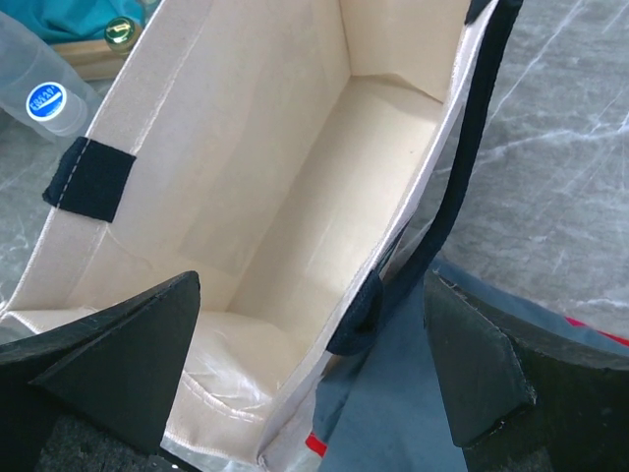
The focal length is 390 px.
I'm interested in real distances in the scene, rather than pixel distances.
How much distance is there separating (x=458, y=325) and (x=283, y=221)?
335 millimetres

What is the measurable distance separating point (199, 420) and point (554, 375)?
0.512ft

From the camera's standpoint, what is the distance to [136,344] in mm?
101

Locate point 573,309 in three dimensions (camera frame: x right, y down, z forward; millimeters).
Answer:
(250, 75, 380)

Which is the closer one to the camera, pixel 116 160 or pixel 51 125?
pixel 116 160

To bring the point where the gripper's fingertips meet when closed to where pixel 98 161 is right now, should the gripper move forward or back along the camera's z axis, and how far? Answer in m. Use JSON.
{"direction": "forward", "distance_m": 0.044}

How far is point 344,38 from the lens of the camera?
399 millimetres

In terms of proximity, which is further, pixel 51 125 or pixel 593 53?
pixel 593 53

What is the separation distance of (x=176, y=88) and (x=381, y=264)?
15.4 cm

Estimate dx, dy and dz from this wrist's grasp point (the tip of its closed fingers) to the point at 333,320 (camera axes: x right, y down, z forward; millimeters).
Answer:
(10, 18, 17)

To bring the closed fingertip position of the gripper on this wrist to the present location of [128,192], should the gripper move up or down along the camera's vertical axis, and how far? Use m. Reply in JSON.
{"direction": "up", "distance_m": 0.041}

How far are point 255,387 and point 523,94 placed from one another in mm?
428

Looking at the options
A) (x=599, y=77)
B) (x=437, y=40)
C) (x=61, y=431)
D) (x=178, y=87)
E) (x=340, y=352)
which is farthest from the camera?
(x=599, y=77)

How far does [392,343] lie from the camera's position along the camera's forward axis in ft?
1.147

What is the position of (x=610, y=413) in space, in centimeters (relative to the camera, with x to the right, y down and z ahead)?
(3.9, 2.5, 5.2)

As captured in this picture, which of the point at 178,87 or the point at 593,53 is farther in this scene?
the point at 593,53

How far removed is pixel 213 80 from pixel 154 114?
54 millimetres

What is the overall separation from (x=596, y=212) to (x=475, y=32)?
306mm

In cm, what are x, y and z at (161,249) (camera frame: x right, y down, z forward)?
(-10.5, 1.0, 25.2)

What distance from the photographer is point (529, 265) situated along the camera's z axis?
394 millimetres

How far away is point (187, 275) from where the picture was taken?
0.141 m

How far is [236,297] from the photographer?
417mm

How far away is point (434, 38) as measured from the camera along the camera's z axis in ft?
1.117

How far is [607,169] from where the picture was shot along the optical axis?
406 mm

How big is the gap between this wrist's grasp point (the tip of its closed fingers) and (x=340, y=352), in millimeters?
37

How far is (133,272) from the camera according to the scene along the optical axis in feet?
0.757

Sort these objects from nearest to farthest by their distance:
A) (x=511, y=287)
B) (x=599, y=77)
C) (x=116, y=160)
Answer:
1. (x=116, y=160)
2. (x=511, y=287)
3. (x=599, y=77)
